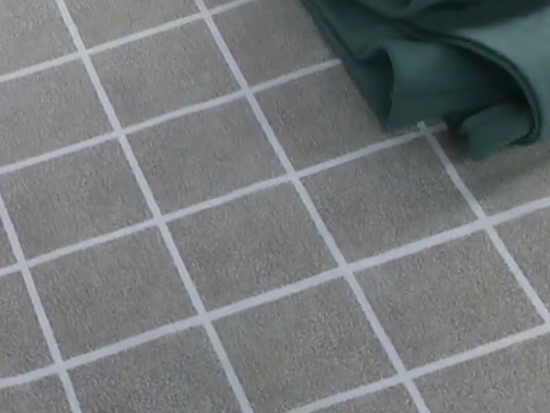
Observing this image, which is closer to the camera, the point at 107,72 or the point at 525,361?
the point at 525,361

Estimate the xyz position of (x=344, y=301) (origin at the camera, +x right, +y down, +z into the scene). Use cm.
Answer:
(2.1, 2.9, 36.4)

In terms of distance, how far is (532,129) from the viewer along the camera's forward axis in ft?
1.254

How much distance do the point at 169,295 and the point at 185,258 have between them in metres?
0.014

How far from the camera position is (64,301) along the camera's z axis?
0.357m

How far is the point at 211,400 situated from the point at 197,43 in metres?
0.139

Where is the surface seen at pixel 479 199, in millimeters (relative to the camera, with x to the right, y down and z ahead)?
(64, -2, 387)

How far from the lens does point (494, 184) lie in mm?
391

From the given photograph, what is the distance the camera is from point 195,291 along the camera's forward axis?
1.190 feet

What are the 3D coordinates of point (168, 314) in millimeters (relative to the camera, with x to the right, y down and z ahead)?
(-33, 34, 358)

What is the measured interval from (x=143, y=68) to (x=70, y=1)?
0.043 metres

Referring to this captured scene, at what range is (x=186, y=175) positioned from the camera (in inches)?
15.22

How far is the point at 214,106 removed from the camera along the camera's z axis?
403 millimetres

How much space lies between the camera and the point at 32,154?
388 mm

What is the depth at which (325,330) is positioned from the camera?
0.358 meters

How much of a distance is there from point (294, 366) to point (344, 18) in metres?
0.132

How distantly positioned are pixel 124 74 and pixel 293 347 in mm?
120

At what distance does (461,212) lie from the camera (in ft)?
1.261

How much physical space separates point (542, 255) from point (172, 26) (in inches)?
5.93
